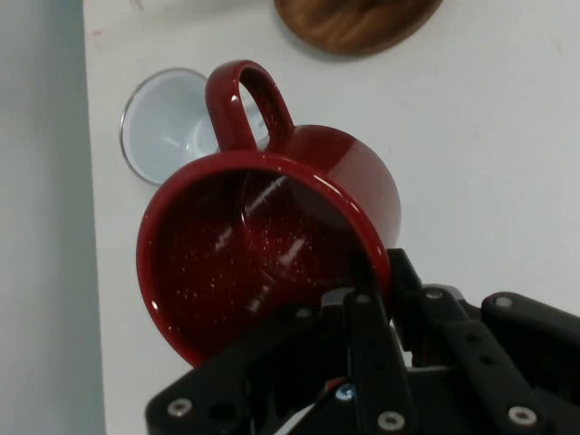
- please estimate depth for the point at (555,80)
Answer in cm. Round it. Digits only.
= 37
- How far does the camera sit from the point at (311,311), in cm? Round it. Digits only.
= 14
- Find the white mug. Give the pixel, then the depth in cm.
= (169,128), 41 centimetres
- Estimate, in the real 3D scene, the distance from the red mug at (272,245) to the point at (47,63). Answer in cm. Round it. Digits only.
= 45
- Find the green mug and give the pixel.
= Not in the image
